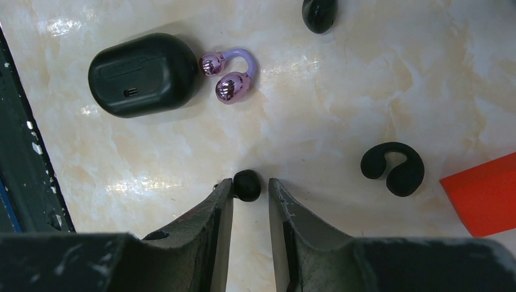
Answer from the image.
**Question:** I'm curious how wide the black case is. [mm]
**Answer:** About 38 mm.

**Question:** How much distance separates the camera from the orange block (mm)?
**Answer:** 109 mm or so.

